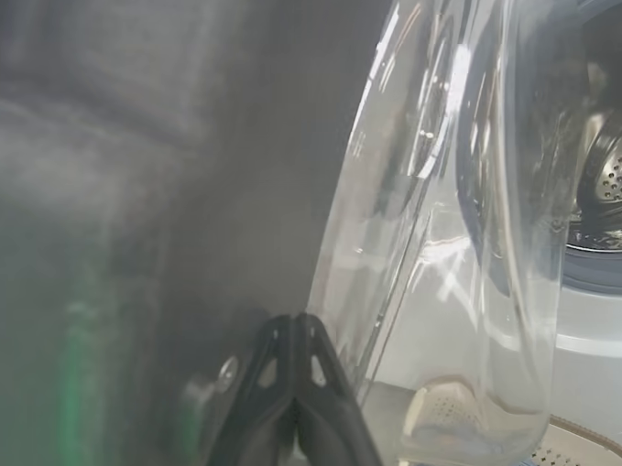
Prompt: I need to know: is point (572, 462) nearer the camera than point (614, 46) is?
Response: No

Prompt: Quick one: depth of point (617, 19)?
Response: 406 mm

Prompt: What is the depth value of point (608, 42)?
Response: 418 mm

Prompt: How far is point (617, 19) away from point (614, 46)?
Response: 23 mm

